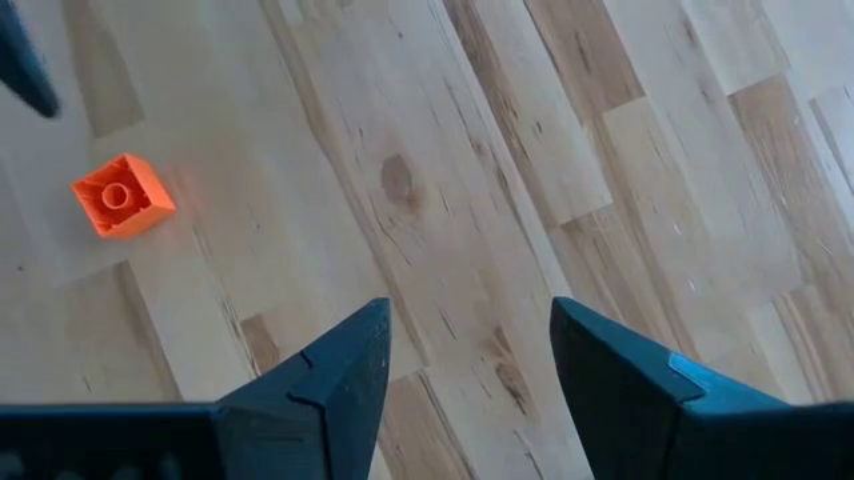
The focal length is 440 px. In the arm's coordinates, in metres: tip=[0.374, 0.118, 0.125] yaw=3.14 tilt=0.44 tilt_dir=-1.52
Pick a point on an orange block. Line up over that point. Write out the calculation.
Orange block: pixel (123, 195)
Going straight down, the gripper lands at: (459, 294)
Offset right in the image ~ -0.178 m
Offset up in the image ~ 0.053 m
Image right, in the arm's axes = (cos(yaw), sin(yaw)) = (cos(3.14), sin(3.14)) = (-1.000, 0.002)
Image up, in the arm's axes = (-sin(yaw), cos(yaw)) = (-0.002, -1.000)
Move = offset right * image right + offset up * image up = -0.178 * (-1.000, 0.002) + 0.053 * (-0.002, -1.000) = (0.178, -0.053) m
Goal = tip + move = (0.374, 0.118) + (0.178, -0.053) = (0.552, 0.065) m
Distance to move = sqrt(0.178**2 + (-0.053)**2) = 0.186 m
Lined up already (within 0.02 m)? 0.186 >= 0.02, so no
